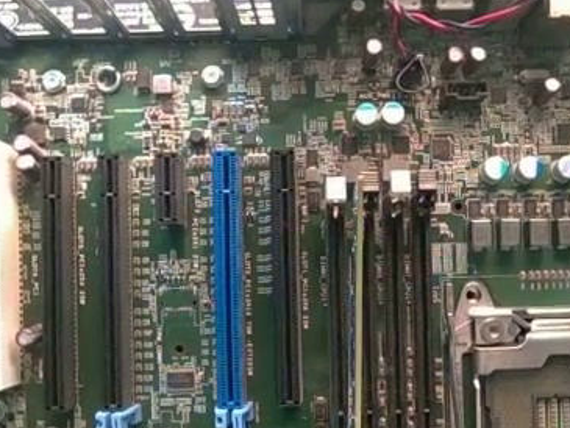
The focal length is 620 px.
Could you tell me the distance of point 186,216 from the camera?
0.748 feet

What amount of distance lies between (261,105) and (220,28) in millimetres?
30

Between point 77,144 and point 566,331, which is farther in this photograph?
point 77,144

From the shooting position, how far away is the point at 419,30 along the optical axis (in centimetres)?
22.8

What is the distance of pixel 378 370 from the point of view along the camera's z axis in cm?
21.6

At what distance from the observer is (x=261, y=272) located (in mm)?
225

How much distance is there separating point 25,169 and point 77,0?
61mm

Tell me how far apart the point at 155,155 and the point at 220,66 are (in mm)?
43

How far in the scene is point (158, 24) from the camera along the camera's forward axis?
0.223 meters

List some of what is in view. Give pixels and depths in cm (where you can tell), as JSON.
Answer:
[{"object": "ram", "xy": [361, 352]}, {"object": "empty processor socket", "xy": [556, 422], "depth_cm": 21.0}]

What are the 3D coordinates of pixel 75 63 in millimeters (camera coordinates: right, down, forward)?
(-77, -55, 238)

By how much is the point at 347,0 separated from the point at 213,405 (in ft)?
0.512

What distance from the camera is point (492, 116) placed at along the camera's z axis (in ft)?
0.740

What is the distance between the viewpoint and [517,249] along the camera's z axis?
0.219m

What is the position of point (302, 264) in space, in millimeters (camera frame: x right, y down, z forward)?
(6, 19, 224)

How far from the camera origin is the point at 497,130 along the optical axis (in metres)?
0.225
